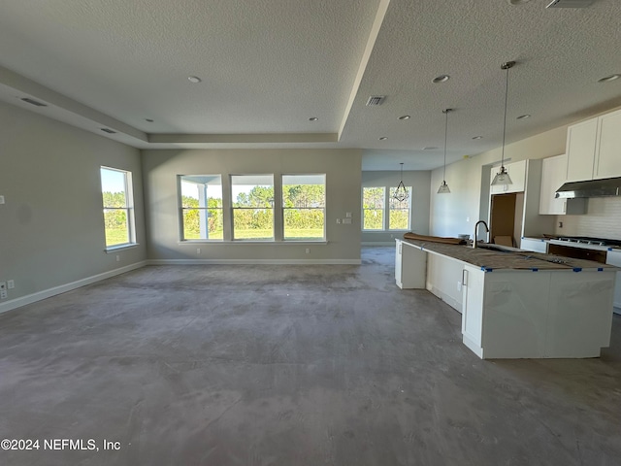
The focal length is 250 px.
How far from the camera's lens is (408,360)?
2322 mm

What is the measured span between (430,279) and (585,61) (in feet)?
10.1

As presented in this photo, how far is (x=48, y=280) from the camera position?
159 inches

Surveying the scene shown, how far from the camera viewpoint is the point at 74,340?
8.86 ft

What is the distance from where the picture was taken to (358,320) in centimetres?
316

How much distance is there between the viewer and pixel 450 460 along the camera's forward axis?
137cm

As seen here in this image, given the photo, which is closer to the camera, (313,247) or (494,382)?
(494,382)

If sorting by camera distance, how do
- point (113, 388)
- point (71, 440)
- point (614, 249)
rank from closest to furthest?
1. point (71, 440)
2. point (113, 388)
3. point (614, 249)

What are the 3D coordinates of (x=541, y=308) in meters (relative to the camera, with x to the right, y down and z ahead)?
(2.10, 0.68, 2.27)

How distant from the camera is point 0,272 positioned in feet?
11.2

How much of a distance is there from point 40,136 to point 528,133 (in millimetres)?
8351

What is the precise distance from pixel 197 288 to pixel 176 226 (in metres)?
2.64

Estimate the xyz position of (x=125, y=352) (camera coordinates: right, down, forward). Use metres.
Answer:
(-1.81, 1.18, 2.46)

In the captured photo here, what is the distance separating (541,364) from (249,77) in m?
4.32

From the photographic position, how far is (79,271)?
180 inches

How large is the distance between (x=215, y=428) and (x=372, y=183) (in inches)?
358

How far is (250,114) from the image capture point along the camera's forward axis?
438 cm

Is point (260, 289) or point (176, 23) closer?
point (176, 23)

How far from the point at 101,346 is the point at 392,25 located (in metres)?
3.99

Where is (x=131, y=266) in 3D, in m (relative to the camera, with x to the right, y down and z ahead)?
(-4.19, 0.78, 5.87)

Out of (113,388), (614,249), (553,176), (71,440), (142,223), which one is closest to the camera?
(71,440)

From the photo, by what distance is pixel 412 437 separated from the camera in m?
1.52

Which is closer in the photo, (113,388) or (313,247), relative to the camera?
(113,388)
